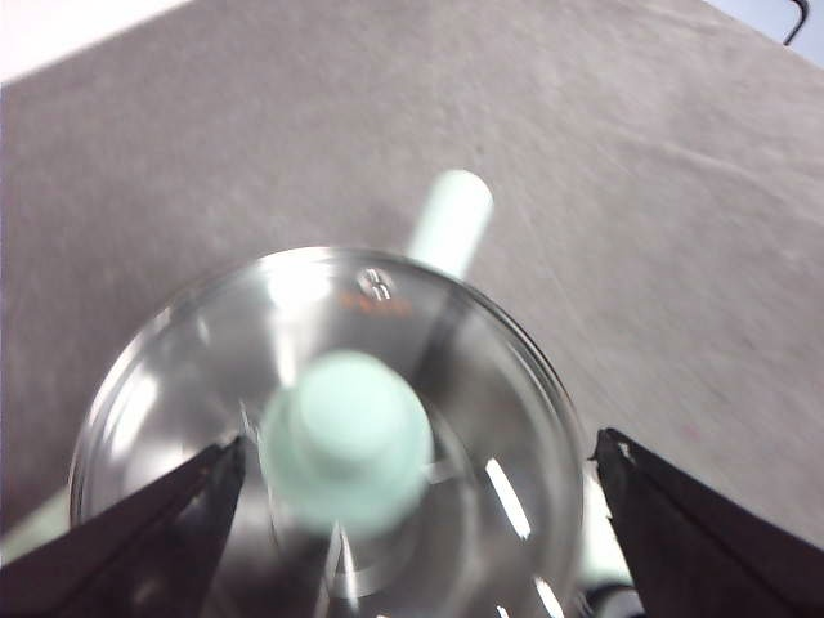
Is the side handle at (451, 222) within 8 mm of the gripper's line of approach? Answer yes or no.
no
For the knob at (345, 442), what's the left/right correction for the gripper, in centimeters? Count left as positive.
2.1
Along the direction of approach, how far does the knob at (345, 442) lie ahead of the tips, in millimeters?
29
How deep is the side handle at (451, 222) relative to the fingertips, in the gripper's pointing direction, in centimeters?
16.7
